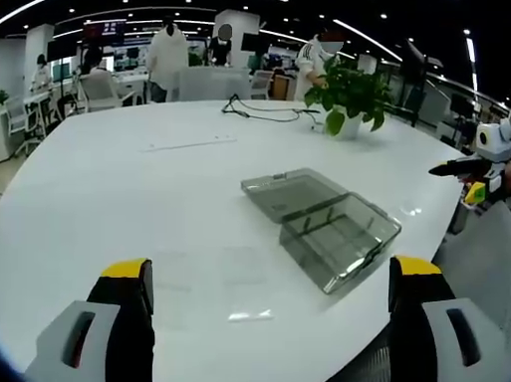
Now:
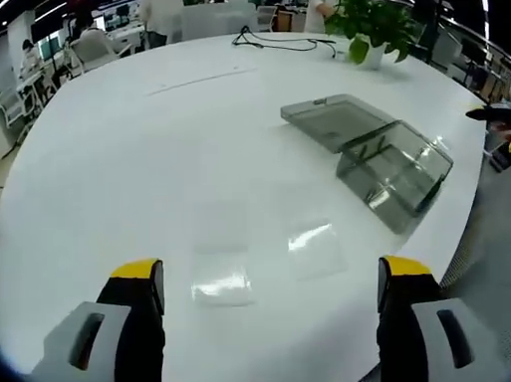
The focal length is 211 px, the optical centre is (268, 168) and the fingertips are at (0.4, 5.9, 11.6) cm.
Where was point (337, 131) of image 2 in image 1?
[286, 204]
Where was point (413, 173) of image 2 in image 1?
[361, 240]
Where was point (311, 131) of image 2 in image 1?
[260, 204]
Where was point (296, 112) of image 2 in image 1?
[253, 186]
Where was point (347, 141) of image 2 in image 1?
[286, 214]
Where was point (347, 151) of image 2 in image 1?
[286, 223]
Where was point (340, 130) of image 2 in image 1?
[288, 203]
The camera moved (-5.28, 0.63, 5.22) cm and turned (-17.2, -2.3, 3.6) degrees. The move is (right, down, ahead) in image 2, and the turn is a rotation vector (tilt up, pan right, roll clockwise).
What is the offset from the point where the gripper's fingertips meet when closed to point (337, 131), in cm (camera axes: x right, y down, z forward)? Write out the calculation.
In image 1: (286, 204)
Lens distortion: too large to triangulate
Estimated depth ≈ 27.4 cm
Right of the camera ≈ 9.3 cm
Down from the camera ≈ -5.1 cm
Offset = (right, down, depth) - fingertips = (9.3, -5.1, 27.4) - (0.4, 5.9, 11.6) = (8.9, -11.0, 15.8) cm
Between the fingers? no
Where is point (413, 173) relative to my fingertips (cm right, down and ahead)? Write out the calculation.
In image 1: (361, 240)
Lens distortion: too large to triangulate
Estimated depth ≈ 26.6 cm
Right of the camera ≈ 22.1 cm
Down from the camera ≈ 0.7 cm
Offset = (right, down, depth) - fingertips = (22.1, 0.7, 26.6) - (0.4, 5.9, 11.6) = (21.7, -5.2, 15.0) cm
Between the fingers? no
